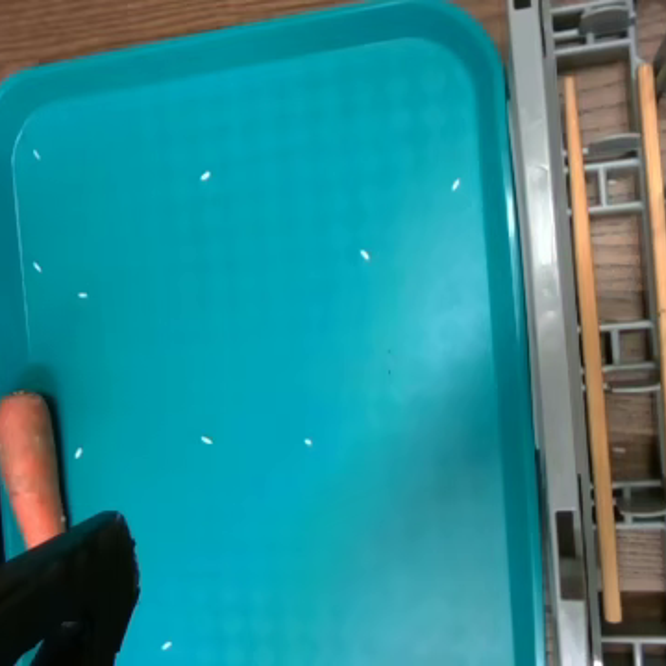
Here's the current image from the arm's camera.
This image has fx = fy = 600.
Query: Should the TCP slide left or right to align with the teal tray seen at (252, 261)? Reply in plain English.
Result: Horizontally, the teal tray seen at (252, 261) is offset from the gripper to the left.
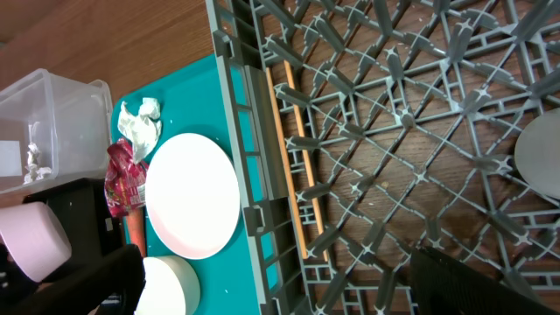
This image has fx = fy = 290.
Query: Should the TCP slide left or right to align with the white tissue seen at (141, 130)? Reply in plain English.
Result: Horizontally, the white tissue seen at (141, 130) is offset from the gripper to the left.
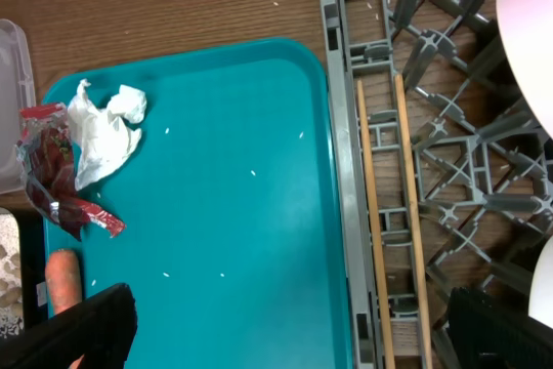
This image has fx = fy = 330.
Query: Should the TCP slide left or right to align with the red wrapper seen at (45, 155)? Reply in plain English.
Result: Horizontally, the red wrapper seen at (45, 155) is offset from the gripper to the left.
